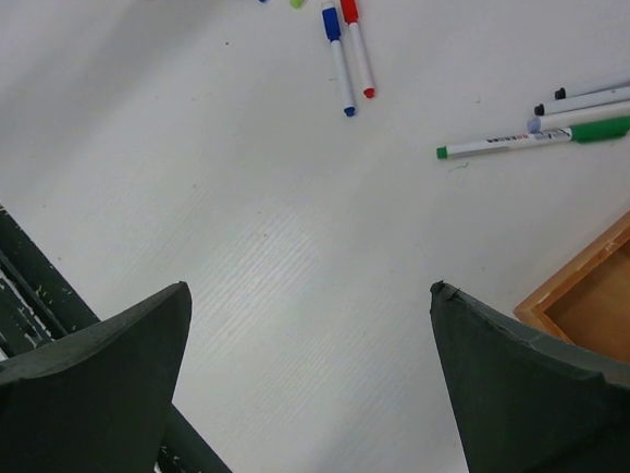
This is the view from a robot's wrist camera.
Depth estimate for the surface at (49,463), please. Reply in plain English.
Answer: Close to 7.1cm.
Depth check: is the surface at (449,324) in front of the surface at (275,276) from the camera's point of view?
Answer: Yes
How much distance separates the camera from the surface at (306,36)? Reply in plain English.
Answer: Roughly 39.6cm from the viewpoint.
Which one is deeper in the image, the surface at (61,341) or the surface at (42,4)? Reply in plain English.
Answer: Looks like the surface at (42,4).
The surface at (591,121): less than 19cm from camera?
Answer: No
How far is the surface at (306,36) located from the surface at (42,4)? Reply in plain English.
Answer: Best guess: 31.8cm.
